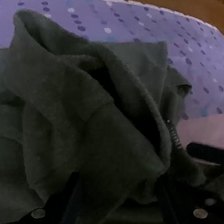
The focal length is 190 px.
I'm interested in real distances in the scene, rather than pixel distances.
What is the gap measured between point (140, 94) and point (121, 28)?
0.210 metres

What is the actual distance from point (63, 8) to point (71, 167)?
0.271 metres

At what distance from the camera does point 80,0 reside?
1.028 ft

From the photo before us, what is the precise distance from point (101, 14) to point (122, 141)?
27.2cm

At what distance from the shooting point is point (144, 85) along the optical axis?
20.4 centimetres

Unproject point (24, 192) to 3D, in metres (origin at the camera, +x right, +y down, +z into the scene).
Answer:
(-0.066, 0.059, 0.124)

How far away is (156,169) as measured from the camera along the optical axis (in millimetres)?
105

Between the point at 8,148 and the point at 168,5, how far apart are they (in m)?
0.451

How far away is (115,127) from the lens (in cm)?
11.4

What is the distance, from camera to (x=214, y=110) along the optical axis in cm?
26.3

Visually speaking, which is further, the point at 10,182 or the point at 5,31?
the point at 5,31

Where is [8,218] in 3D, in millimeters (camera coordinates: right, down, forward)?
(-78, 77, 111)

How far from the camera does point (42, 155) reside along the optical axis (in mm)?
126

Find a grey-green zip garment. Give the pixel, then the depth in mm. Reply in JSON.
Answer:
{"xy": [89, 111], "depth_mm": 123}

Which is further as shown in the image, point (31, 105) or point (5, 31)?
point (5, 31)

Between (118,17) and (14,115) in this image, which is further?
(118,17)

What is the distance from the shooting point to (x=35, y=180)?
12.3 cm

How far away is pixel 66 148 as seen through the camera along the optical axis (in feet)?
0.411
